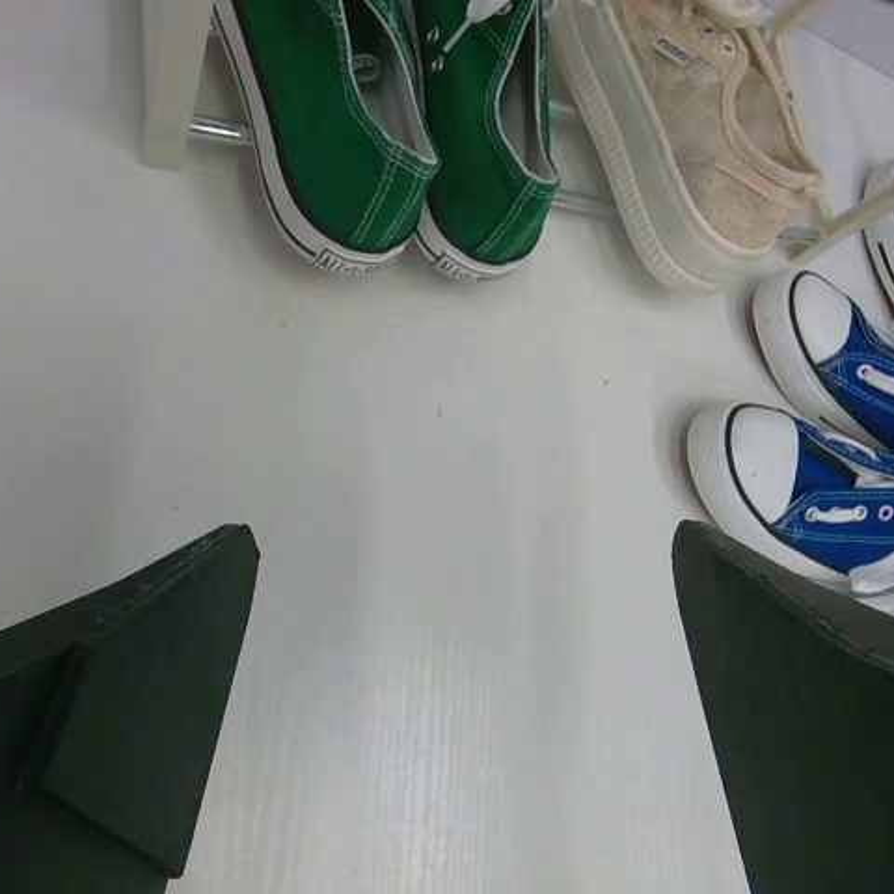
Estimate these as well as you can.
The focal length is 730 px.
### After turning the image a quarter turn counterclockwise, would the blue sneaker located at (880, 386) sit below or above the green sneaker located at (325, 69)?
Above

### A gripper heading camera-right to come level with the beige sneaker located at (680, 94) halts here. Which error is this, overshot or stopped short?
Stopped short

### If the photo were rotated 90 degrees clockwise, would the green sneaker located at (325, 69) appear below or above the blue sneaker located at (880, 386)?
Above

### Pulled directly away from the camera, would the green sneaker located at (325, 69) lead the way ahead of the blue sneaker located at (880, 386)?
No

